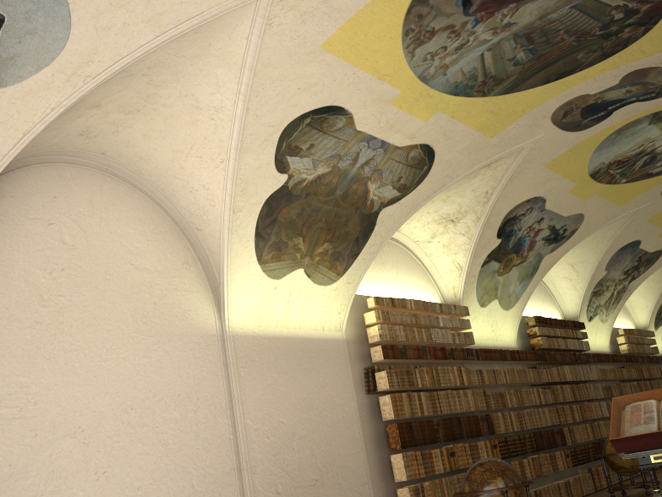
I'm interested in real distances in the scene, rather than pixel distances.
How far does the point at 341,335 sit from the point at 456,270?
4577mm

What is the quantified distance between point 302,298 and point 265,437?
267 centimetres

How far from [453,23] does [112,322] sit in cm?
646

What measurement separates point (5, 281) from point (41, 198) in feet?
4.47

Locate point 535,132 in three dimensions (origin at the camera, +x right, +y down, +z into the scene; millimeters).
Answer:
(4059, -2307, 14854)

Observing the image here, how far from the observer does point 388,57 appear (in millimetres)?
11076

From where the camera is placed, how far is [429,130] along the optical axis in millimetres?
13262

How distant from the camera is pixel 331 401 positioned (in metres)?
13.6

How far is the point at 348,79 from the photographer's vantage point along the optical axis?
11.2 meters

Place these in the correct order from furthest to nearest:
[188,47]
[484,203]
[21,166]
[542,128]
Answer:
[484,203], [542,128], [21,166], [188,47]

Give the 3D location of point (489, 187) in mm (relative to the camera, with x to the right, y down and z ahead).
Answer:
(3456, -1333, 16287)

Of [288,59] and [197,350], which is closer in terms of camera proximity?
[288,59]

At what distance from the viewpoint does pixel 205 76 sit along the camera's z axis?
1009 cm

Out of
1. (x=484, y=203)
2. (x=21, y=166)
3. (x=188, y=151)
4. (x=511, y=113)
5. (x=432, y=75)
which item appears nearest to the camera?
(x=21, y=166)

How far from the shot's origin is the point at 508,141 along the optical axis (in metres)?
14.8

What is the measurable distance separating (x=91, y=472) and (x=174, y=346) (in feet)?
7.55

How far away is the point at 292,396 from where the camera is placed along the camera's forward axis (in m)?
12.8

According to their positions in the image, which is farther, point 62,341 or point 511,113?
point 511,113

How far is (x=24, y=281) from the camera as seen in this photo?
9.62 metres

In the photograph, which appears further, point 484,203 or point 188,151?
point 484,203

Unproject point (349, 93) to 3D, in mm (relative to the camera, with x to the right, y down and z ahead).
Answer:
(284, -2368, 11434)

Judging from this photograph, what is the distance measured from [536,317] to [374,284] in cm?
687

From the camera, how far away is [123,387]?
33.8 ft
